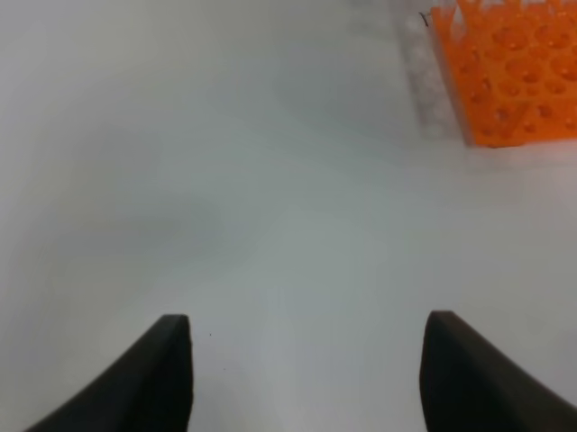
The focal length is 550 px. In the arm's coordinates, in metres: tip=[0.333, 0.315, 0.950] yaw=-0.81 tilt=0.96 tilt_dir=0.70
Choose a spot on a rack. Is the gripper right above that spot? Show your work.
Rack: pixel (505, 72)
Spot straight below the gripper: below the picture
Offset right in the picture ≈ 0.181 m
Offset up in the picture ≈ 0.286 m
Picture right, in the arm's axes = (cos(yaw), sin(yaw)) = (cos(-0.81), sin(-0.81)) = (0.689, -0.724)
Picture up, in the arm's axes = (-sin(yaw), cos(yaw)) = (0.724, 0.689)
Move = offset right · picture right + offset up · picture up = 0.181 · (0.689, -0.724) + 0.286 · (0.724, 0.689) = (0.332, 0.066) m
New position = tip + move = (0.333, 0.315) + (0.332, 0.066) = (0.665, 0.381) m
Length of the move = √(0.332² + 0.066²) = 0.338 m
Lined up (within 0.02 m)? 0.338 ≥ 0.02, so no
